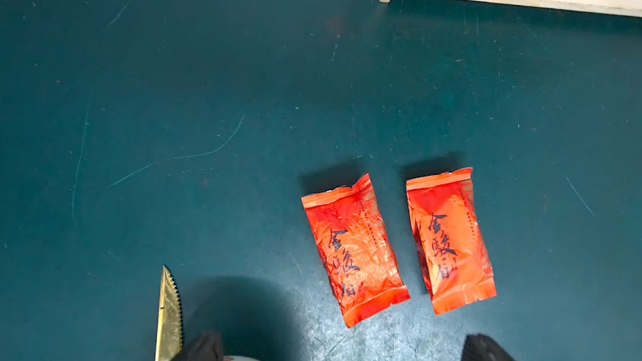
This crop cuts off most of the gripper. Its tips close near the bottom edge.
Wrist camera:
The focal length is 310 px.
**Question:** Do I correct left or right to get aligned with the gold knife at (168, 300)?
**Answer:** Left, as far as I can tell.

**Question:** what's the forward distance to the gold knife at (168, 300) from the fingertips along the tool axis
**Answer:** 10.6 cm more.

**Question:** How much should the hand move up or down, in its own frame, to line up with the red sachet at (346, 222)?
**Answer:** Shift 4.1 cm down.

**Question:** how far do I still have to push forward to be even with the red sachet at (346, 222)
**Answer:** The red sachet at (346, 222) is 12.5 cm ahead.

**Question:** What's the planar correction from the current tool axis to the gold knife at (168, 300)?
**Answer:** The gripper should go 13.1 cm left and 9.4 cm down.

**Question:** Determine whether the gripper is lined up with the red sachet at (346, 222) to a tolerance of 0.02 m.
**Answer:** No.

